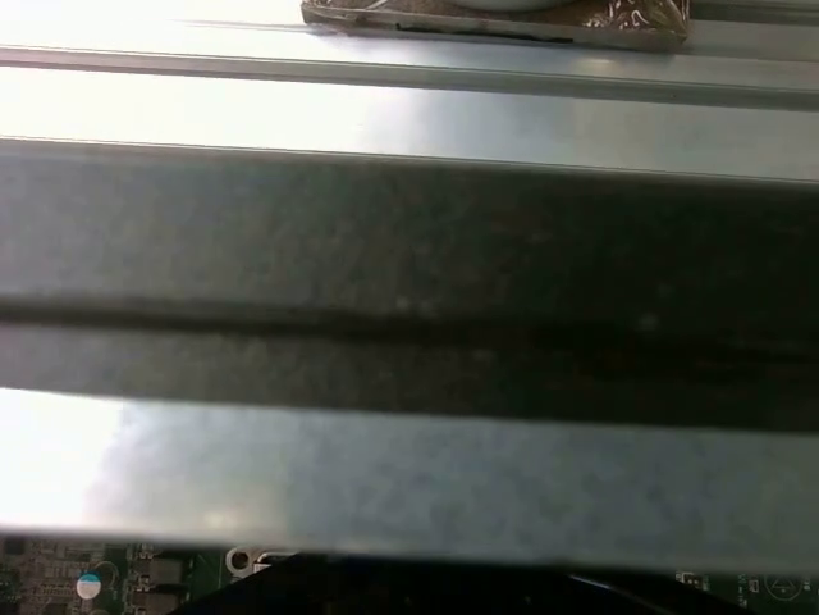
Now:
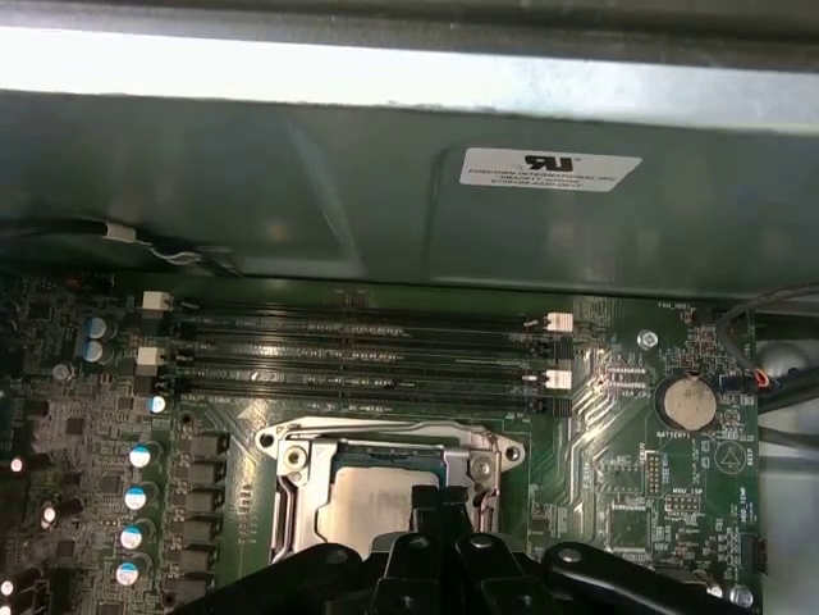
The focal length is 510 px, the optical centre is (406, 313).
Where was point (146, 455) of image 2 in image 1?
[96, 584]
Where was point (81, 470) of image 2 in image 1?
[21, 597]
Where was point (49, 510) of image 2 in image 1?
out of view
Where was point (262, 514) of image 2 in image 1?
out of view
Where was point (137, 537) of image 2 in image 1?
out of view
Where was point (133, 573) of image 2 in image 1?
out of view
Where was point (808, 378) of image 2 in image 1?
out of view
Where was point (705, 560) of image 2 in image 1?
out of view
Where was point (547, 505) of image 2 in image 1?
out of view
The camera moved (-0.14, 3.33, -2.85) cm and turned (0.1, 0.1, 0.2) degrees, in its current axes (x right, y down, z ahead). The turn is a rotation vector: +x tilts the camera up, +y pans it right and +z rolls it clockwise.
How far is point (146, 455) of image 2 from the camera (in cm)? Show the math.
In image 1: (96, 584)
Lens distortion: small
With the camera's turn undone = (96, 584) rotated by (-0.1, -0.1, -0.2) degrees = (95, 587)
Disparity in y = 587 − 455 = 132 px
Pixels from centre = 587 − 313 = 274 px
Depth = (focal length × move down − pixels from centre × move ahead) / disparity = (510 × 3.33 − 274 × (-2.85)) / 132 = (1698.3 − (-780.9)) / 132 = 2479.2 / 132 = 18.8 cm
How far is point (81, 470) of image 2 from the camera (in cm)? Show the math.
In image 1: (21, 597)
Lens distortion: small
With the camera's turn undone = (21, 597) rotated by (-0.1, -0.1, -0.2) degrees = (20, 600)
Disparity in y = 600 − 470 = 130 px
Pixels from centre = 600 − 313 = 287 px
Depth = (focal length × move down − pixels from centre × move ahead) / disparity = (510 × 3.33 − 287 × (-2.85)) / 130 = (1698.3 − (-817.95)) / 130 = 2516.25 / 130 = 19.4 cm
